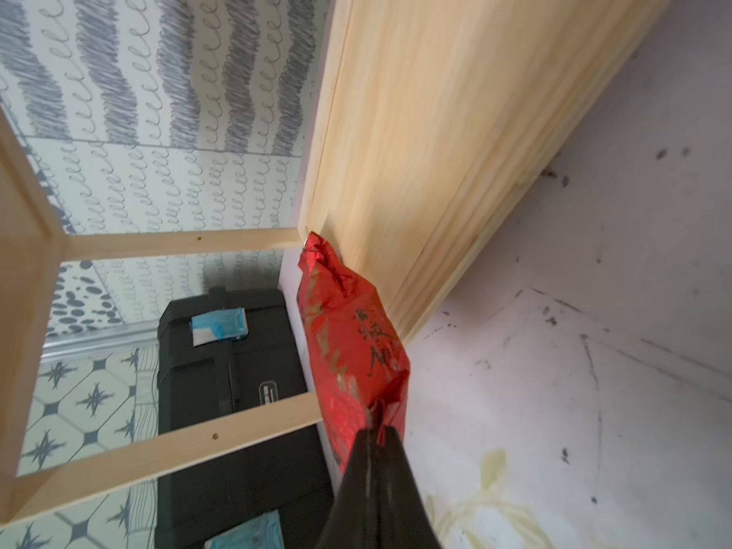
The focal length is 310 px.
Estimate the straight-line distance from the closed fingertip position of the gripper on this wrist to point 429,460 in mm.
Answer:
118

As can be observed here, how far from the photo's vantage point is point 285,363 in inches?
18.01

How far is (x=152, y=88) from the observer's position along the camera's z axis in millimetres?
305

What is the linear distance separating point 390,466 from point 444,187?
0.096 meters

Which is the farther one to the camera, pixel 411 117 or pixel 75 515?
pixel 75 515

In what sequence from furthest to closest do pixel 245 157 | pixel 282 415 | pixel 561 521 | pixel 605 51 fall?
pixel 245 157 → pixel 282 415 → pixel 561 521 → pixel 605 51

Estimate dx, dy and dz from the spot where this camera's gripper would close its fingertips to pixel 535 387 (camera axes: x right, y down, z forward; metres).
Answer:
(0.065, -0.007, 0.025)

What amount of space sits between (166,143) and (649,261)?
42.9 centimetres

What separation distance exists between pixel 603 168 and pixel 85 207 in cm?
51.1

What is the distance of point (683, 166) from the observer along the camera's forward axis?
0.076m

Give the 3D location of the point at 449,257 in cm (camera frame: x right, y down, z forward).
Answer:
(3.4, -0.7, 12.5)

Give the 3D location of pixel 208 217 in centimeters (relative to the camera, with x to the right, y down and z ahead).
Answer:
(-23.1, -7.8, 45.6)

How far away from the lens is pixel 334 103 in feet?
0.723

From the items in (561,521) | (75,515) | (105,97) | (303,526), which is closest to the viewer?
(561,521)

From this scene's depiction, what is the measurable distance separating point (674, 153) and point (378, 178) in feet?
0.410

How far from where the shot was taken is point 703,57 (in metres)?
0.071

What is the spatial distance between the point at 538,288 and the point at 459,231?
0.036 m

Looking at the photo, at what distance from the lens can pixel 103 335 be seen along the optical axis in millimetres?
575

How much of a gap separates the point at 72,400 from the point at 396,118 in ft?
2.266

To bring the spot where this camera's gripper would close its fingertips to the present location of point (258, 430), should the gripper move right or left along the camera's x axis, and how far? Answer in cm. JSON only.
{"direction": "left", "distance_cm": 7.3}

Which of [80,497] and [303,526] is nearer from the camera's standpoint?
[80,497]

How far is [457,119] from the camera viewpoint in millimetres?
117

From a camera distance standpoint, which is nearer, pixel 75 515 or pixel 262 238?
pixel 262 238

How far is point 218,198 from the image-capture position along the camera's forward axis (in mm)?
434

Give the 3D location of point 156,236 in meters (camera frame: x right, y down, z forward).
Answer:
(-0.180, -0.031, 0.268)

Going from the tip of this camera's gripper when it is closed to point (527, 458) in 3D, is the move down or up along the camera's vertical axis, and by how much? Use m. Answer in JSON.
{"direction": "down", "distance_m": 0.022}

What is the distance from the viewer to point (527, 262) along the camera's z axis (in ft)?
0.389
